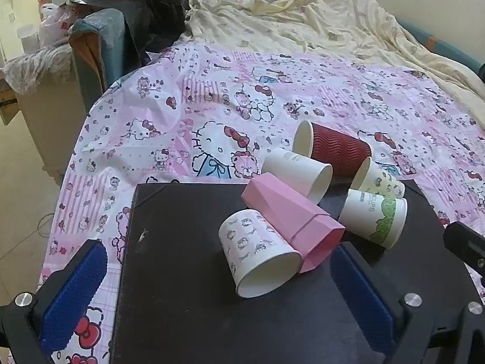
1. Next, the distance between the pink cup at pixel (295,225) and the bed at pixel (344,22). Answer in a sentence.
Taking depth into account, the pink cup at pixel (295,225) and the bed at pixel (344,22) are 143.9 centimeters apart.
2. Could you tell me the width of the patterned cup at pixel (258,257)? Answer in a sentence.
Edge to edge, the patterned cup at pixel (258,257) spans 5.9 centimeters.
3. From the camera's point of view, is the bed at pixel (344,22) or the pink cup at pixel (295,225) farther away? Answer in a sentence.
In this photo, of the pink cup at pixel (295,225) and the bed at pixel (344,22), the more distant one is the bed.
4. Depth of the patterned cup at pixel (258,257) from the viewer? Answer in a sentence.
Measured from the camera, the patterned cup at pixel (258,257) is 21.8 centimeters away.
